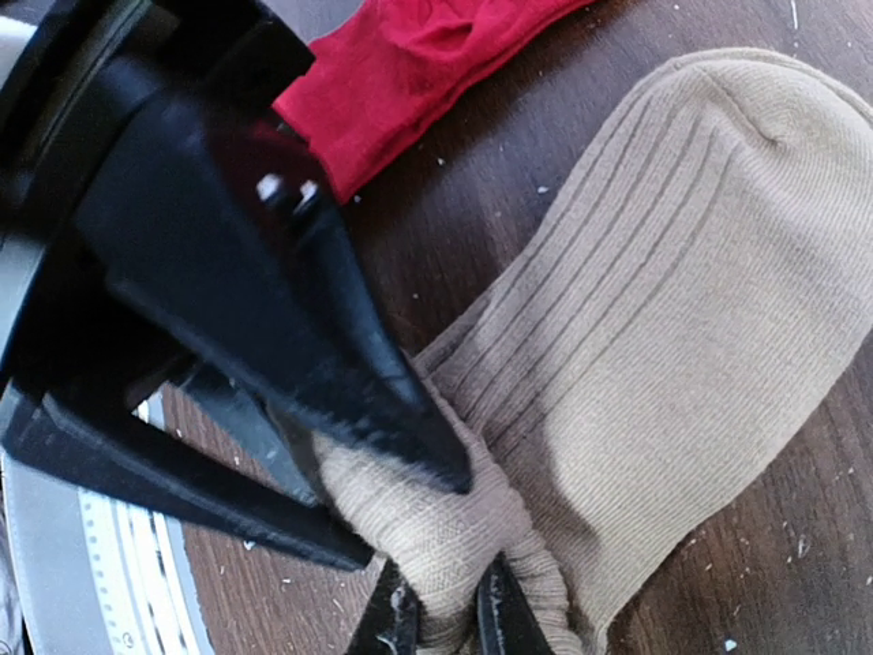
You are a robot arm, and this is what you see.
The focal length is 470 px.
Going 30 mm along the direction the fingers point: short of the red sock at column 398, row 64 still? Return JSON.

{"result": true}

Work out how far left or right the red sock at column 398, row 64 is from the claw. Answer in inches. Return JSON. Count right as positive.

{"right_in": -0.6}

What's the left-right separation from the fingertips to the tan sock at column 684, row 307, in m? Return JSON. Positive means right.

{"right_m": 0.047}

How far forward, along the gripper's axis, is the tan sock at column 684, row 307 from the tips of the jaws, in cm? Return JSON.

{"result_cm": 1.7}

